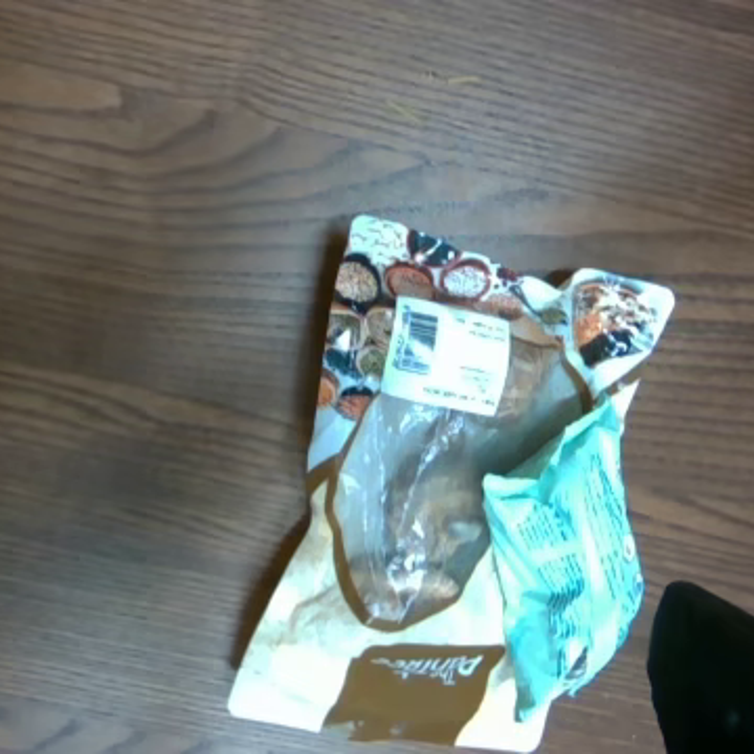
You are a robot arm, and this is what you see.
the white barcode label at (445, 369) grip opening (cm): 4.9
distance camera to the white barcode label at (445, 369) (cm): 27.4
